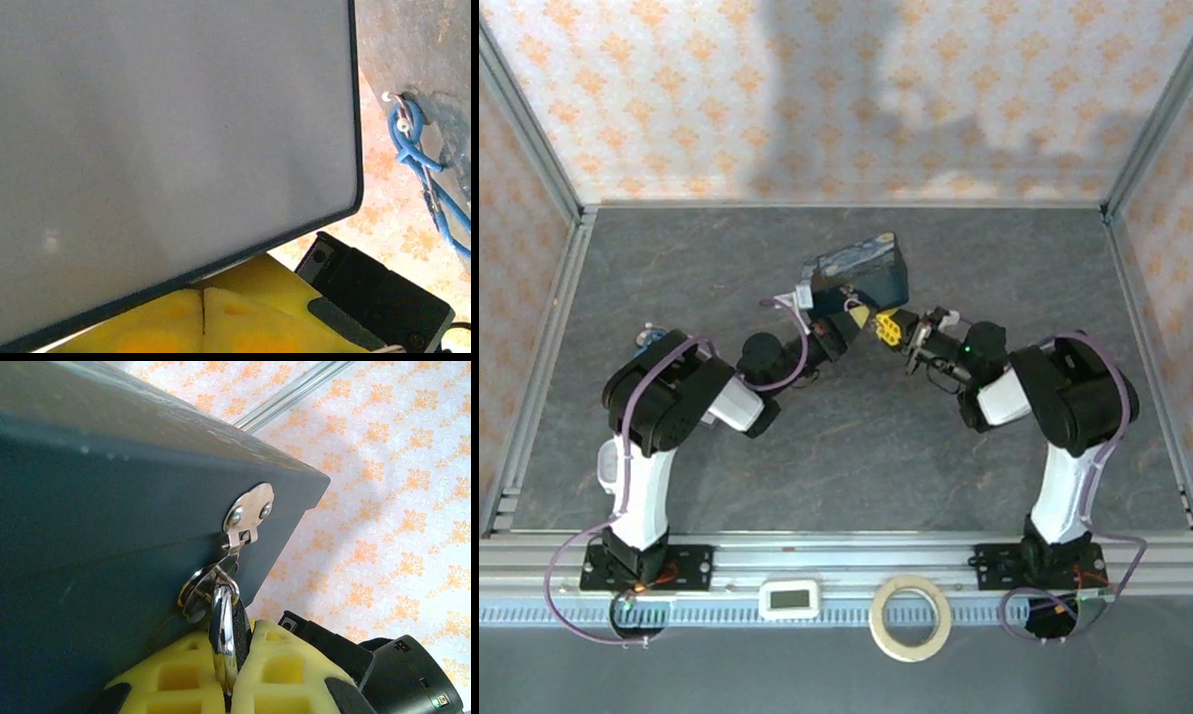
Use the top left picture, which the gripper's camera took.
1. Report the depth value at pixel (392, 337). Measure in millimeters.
158 mm
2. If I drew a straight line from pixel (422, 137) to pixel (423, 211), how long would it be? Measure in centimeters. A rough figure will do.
26 cm
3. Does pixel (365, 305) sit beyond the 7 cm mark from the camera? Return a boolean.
true
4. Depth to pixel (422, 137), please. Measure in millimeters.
483 mm
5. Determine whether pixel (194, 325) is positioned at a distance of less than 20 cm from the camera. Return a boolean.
true
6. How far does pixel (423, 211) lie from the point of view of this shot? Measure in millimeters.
708 mm
